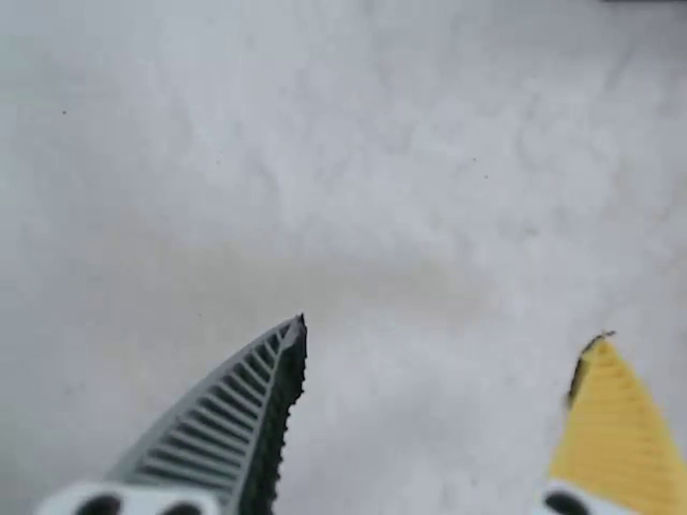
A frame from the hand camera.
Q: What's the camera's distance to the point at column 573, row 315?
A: Roughly 15.9cm.
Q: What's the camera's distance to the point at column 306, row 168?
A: Roughly 16.9cm.
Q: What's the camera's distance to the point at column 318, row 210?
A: Roughly 16.8cm.
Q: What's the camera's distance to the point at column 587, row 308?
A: Roughly 15.8cm.
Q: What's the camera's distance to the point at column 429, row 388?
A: Roughly 16.2cm.
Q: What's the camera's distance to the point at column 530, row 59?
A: Roughly 16.4cm.
